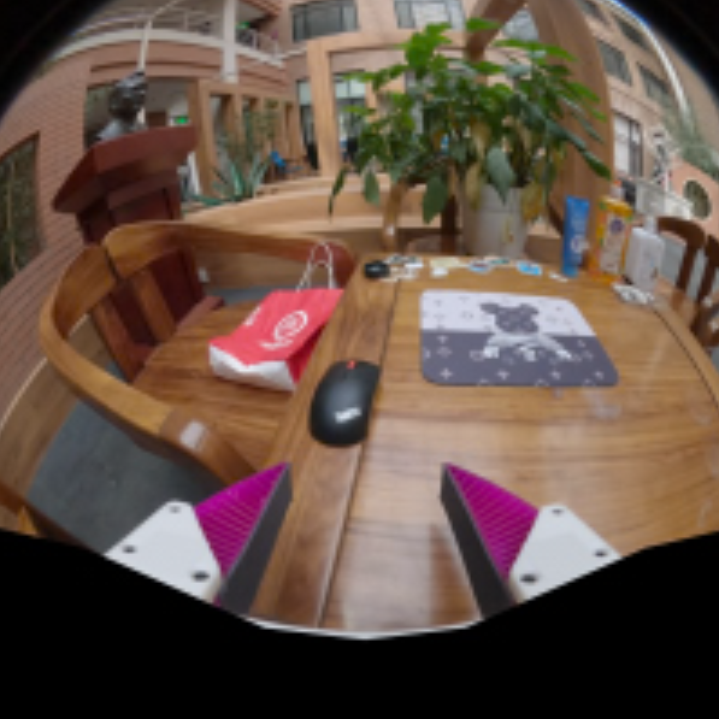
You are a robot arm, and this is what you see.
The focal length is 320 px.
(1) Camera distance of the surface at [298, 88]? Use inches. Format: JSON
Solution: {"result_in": 213.0}
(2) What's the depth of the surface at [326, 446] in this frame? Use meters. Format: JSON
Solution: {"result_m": 0.269}
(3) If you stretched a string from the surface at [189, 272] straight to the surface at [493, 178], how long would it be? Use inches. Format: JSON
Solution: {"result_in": 58.8}
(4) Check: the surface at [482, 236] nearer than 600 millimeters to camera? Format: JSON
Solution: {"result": false}
